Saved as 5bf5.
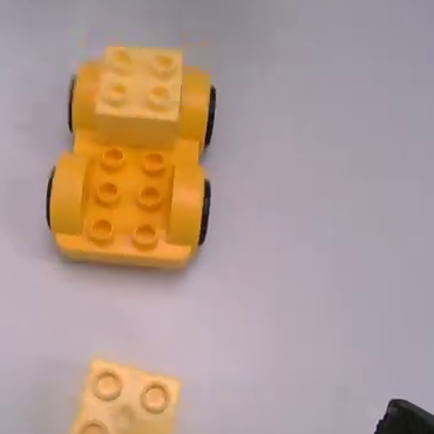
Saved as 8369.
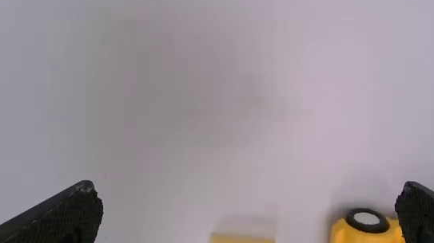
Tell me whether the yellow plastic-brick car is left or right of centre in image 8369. right
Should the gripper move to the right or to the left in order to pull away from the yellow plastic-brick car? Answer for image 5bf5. right
